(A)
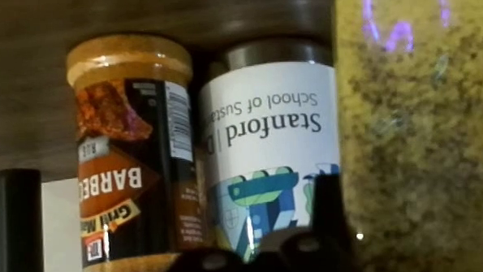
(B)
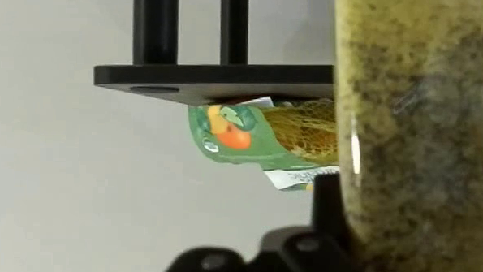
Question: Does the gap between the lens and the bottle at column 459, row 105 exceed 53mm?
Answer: Yes.

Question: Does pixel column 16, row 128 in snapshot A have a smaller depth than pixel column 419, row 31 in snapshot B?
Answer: No.

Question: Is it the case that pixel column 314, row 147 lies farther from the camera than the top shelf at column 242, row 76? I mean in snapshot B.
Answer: Yes.

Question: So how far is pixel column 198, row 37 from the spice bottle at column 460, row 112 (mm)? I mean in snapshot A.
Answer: Roughly 168mm.

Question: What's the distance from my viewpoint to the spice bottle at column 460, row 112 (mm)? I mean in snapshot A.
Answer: Roughly 128mm.

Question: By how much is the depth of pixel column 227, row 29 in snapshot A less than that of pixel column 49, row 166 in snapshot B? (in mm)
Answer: 577mm.

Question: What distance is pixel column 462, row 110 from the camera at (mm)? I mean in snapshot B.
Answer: Roughly 131mm.

